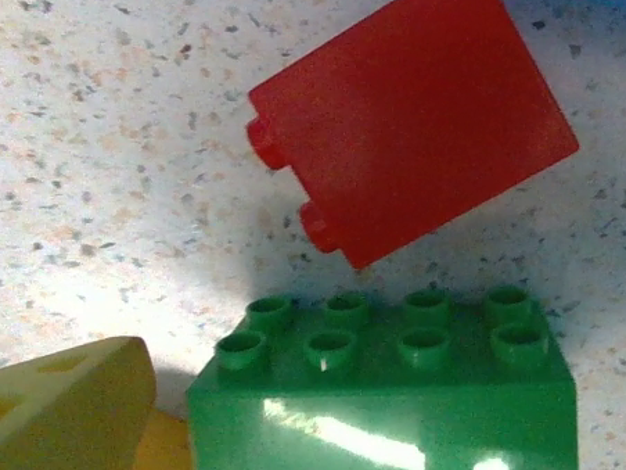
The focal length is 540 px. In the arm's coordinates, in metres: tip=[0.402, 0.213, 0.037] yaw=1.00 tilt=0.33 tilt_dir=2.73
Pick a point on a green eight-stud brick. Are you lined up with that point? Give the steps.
Green eight-stud brick: pixel (382, 390)
Spot straight below the gripper: (403, 363)
Error right in the picture ≈ -0.003 m
Error up in the picture ≈ -0.001 m
Picture right, in the arm's axes = (cos(yaw), sin(yaw)) = (cos(1.00), sin(1.00)) = (0.540, 0.841)
Picture up, in the arm's axes = (-sin(yaw), cos(yaw)) = (-0.841, 0.540)
Move = error right · picture right + error up · picture up = -0.003 · (0.540, 0.841) + (-0.001) · (-0.841, 0.540) = (-0.001, -0.003) m
New position = tip + move = (0.402, 0.213) + (-0.001, -0.003) = (0.401, 0.210) m
Distance to move = √((-0.001)² + (-0.003)²) = 0.003 m
Lined up (within 0.02 m)? 0.003 < 0.02, so yes
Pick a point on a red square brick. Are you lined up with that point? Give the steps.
Red square brick: pixel (414, 112)
Spot straight below the gripper: (403, 363)
Error right in the picture ≈ 0.002 m
Error up in the picture ≈ 0.043 m
Picture right, in the arm's axes = (cos(yaw), sin(yaw)) = (cos(1.00), sin(1.00)) = (0.540, 0.841)
Picture up, in the arm's axes = (-sin(yaw), cos(yaw)) = (-0.841, 0.540)
Move = error right · picture right + error up · picture up = 0.002 · (0.540, 0.841) + 0.043 · (-0.841, 0.540) = (-0.035, 0.025) m
New position = tip + move = (0.402, 0.213) + (-0.035, 0.025) = (0.367, 0.238) m
Distance to move = √((-0.035)² + 0.025²) = 0.043 m
Lined up (within 0.02 m)? 0.043 ≥ 0.02, so no
